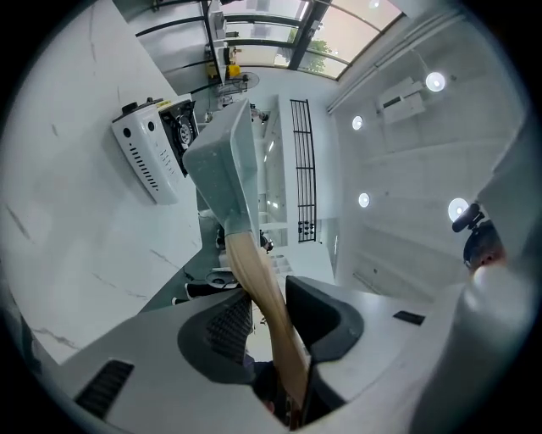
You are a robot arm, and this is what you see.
Question: By how much does the camera's distance to the spot at (362, 283) exceed its distance to the spot at (238, 232)? Don't use digits.
Answer: twelve feet

Question: what is distance of the spot at (263, 98) to the camera
Don't use digits.
Answer: twelve feet

Question: Measured from the camera, is the spot at (275, 261) farther than the spot at (279, 136)? Yes or no?
Answer: no

Question: Tell me by how much the spot at (328, 162) is farther from the camera than the spot at (373, 257). Don't use digits.
Answer: three feet

Question: Estimate the true distance between the spot at (238, 232) and the spot at (263, 98). Don't use digits.
Answer: nineteen feet

